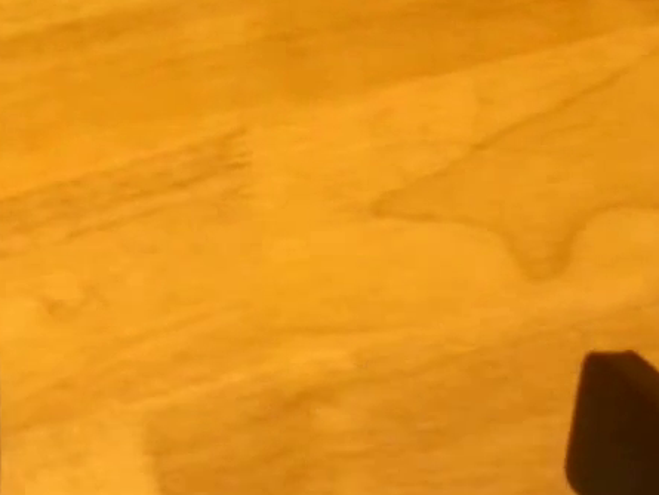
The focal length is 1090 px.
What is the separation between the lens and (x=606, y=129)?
0.360m

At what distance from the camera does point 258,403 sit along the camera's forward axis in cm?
34.6

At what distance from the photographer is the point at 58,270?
325 mm

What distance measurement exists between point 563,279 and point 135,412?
141 millimetres

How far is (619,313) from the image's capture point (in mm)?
370

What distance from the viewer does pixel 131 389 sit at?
33.5cm

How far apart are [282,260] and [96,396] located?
72mm

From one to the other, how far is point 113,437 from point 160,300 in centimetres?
4.7

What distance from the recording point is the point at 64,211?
1.060 feet

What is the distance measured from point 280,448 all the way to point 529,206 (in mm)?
108

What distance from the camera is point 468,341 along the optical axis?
1.179 feet

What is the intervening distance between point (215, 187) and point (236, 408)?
0.231 ft

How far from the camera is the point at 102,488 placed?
13.27 inches

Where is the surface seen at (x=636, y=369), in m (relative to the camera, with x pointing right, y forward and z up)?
(0.041, 0.161, -0.017)

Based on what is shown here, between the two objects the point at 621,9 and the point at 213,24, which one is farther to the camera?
the point at 621,9

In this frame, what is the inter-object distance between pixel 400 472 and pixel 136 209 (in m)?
0.120

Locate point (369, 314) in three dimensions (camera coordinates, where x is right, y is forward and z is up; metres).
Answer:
(0.012, 0.350, -0.021)

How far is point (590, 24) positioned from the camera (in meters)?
0.354

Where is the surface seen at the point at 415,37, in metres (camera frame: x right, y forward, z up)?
(0.024, 0.342, 0.063)
